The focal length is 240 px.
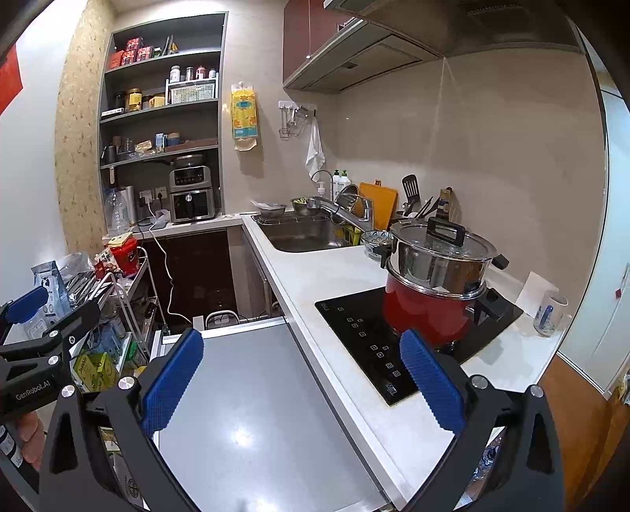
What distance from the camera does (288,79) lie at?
107.0 cm

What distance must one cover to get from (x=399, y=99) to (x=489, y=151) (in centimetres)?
51.0

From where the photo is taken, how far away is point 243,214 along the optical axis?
1415 millimetres

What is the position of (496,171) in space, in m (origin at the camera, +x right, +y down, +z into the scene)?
(0.598, -0.288, 0.529)

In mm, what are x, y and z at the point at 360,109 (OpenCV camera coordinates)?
(313, -859, 1112)

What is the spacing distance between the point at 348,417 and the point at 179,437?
319mm

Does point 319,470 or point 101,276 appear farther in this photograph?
point 101,276

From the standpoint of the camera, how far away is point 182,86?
1013 mm

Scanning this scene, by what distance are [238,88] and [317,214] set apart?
90.4cm

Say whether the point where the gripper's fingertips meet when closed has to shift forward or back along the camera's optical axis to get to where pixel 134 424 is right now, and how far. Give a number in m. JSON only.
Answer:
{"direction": "back", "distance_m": 0.084}

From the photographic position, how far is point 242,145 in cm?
116.3

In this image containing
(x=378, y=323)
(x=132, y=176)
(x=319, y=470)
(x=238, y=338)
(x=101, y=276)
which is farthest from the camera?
(x=132, y=176)

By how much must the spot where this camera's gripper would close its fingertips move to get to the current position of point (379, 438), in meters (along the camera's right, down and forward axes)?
(0.099, 0.189, 0.116)

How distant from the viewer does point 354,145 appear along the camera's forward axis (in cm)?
124.8

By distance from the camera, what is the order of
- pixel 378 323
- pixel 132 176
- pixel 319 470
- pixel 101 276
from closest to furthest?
pixel 319 470 < pixel 378 323 < pixel 101 276 < pixel 132 176

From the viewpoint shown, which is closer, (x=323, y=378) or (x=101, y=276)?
(x=323, y=378)

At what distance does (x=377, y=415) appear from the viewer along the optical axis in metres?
0.28

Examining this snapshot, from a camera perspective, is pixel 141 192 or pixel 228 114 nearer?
pixel 228 114

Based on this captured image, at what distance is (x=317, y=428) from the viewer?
374mm

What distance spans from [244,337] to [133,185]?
137.8 cm

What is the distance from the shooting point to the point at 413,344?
9.7 cm

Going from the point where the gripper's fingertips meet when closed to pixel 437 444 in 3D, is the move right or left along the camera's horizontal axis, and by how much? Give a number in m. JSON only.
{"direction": "right", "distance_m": 0.177}

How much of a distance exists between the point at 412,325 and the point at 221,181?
127.4cm

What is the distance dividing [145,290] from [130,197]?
1.997 feet

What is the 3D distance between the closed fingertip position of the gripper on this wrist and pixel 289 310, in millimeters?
405

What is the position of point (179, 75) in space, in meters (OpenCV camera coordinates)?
(-0.738, -1.128, 0.967)

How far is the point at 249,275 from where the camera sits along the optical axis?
5.211 ft
